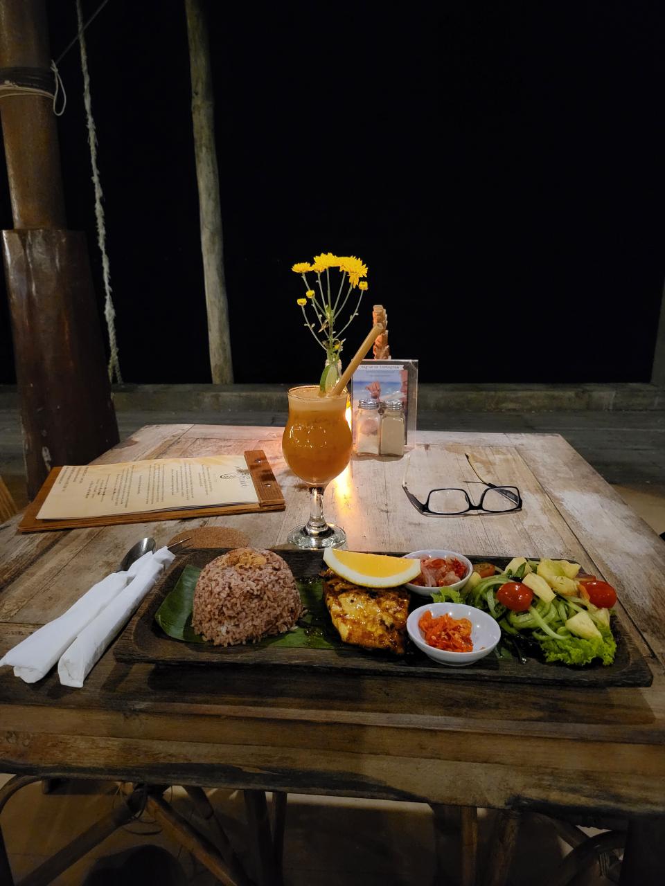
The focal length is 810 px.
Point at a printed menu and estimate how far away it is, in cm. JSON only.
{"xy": [149, 487], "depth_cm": 97.7}
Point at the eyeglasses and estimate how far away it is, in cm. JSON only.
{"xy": [463, 500], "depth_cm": 96.0}
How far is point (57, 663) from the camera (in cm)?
64.7
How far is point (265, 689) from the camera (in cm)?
62.8
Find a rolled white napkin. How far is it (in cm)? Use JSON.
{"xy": [109, 624], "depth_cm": 67.0}
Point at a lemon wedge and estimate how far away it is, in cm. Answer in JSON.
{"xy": [371, 568], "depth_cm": 68.5}
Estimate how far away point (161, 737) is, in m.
0.611
